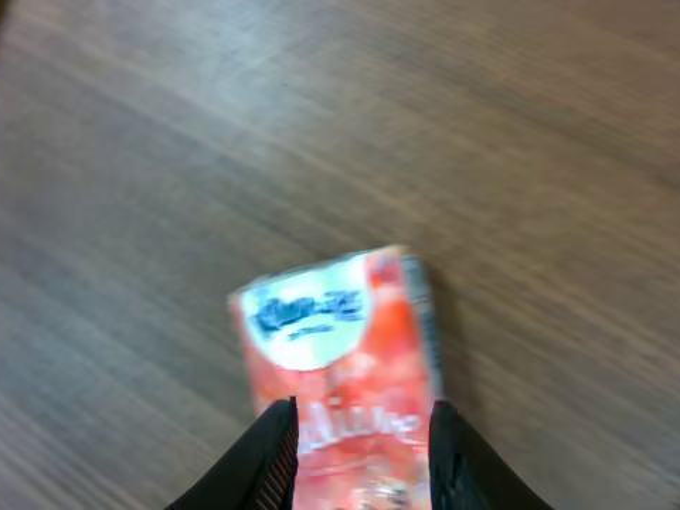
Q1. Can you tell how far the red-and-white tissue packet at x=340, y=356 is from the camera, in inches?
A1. 4.6 inches.

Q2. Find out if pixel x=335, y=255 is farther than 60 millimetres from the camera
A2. Yep.

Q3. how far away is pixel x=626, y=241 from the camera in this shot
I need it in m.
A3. 0.129 metres.

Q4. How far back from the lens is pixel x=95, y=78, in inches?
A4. 6.9 inches.

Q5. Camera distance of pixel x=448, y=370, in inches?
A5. 5.6 inches.

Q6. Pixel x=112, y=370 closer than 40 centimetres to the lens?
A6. Yep.

